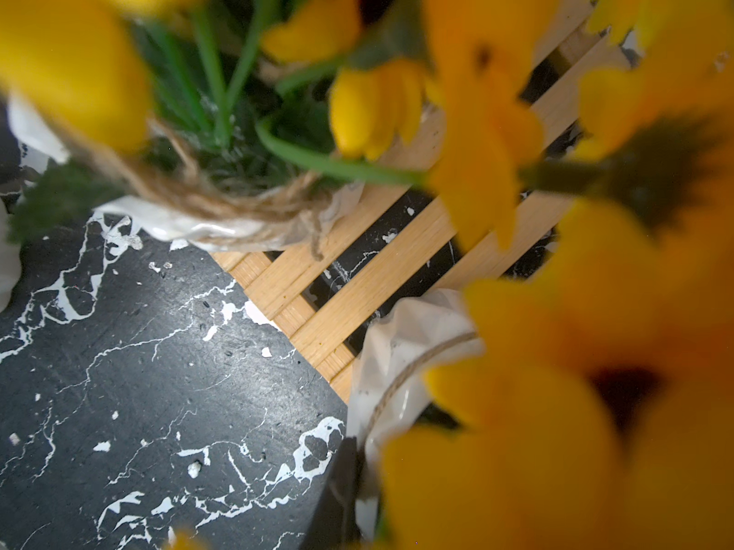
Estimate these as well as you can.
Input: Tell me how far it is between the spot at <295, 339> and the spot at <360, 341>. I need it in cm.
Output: 3.4cm or so.
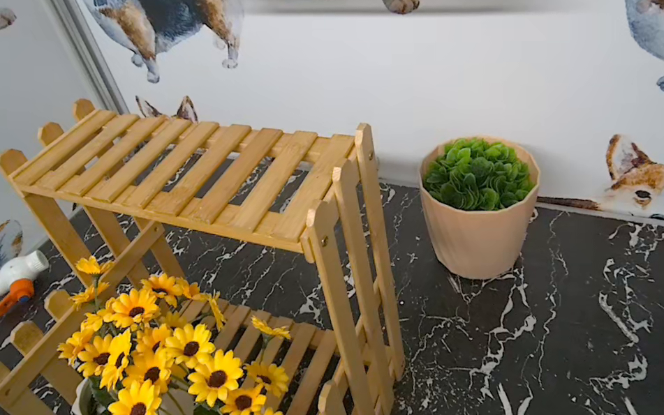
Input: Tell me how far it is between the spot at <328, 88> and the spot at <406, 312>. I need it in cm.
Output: 33.7cm or so.
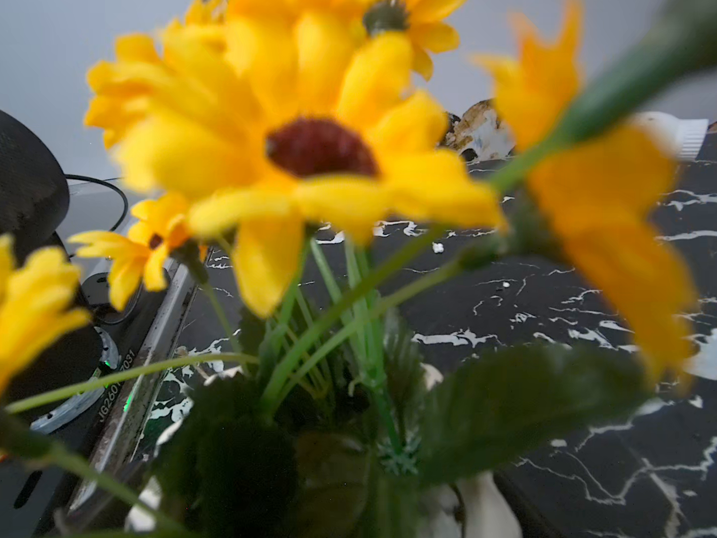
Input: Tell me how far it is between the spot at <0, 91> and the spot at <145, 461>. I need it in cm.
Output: 52.9cm or so.
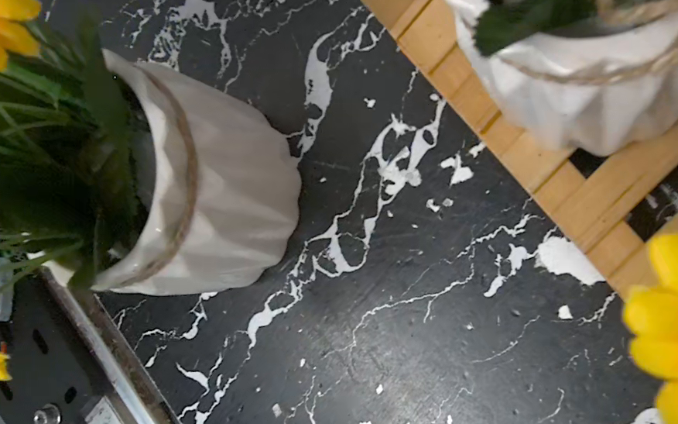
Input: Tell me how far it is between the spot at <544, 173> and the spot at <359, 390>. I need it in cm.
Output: 13.0cm or so.
